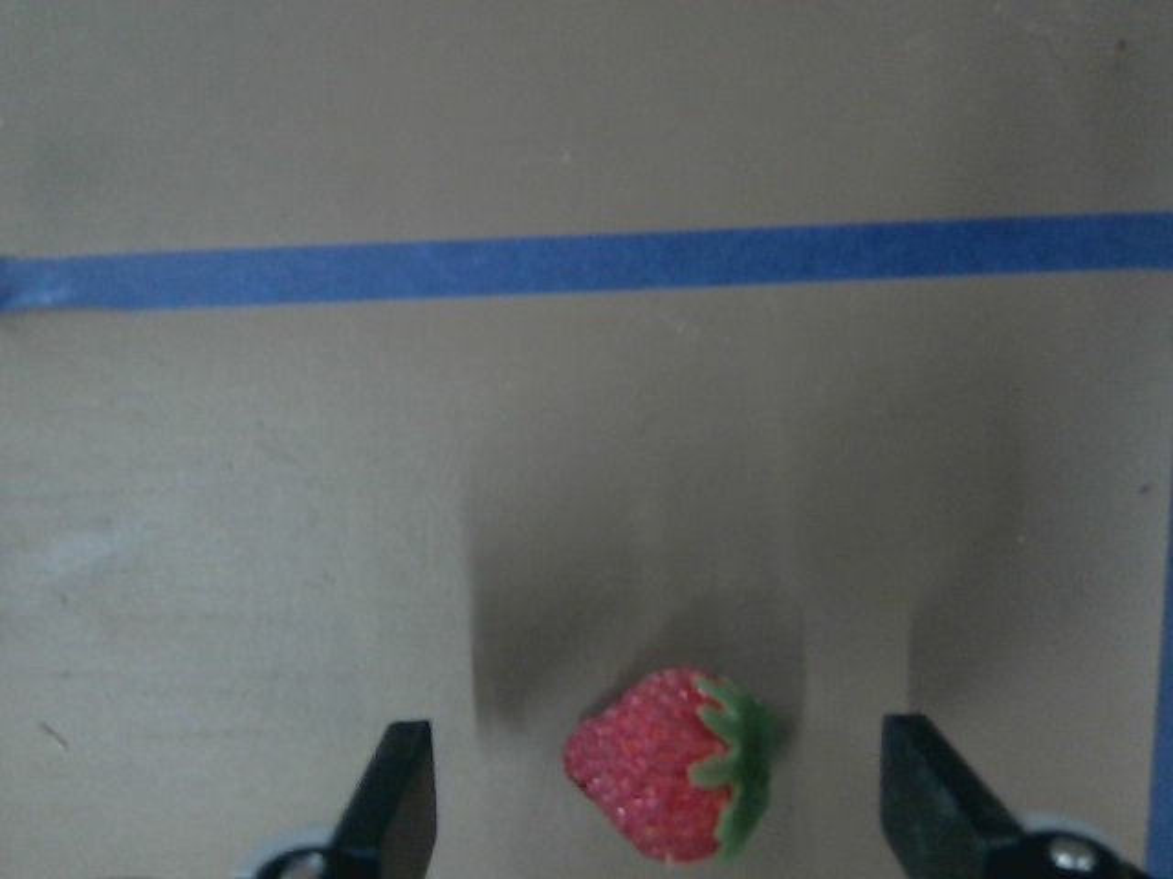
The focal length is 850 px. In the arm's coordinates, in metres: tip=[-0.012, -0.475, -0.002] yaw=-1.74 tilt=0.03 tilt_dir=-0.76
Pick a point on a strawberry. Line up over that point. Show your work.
Strawberry: at (673, 760)
Going straight down, the gripper lands at: (653, 748)
Error right in the image ≈ 0.002 m
Error up in the image ≈ 0.007 m
Image right, in the arm's axes = (cos(yaw), sin(yaw)) = (cos(-1.74), sin(-1.74)) = (-0.168, -0.986)
Image up, in the arm's axes = (-sin(yaw), cos(yaw)) = (0.986, -0.168)
Move = error right × image right + error up × image up = 0.002 × (-0.168, -0.986) + 0.007 × (0.986, -0.168) = (0.007, -0.003) m
Goal = tip + move = (-0.012, -0.475) + (0.007, -0.003) = (-0.005, -0.478) m
Length of the move = √(0.007² + (-0.003)²) = 0.008 m
Lined up before moving (within 0.02 m)? 0.008 < 0.02, so yes
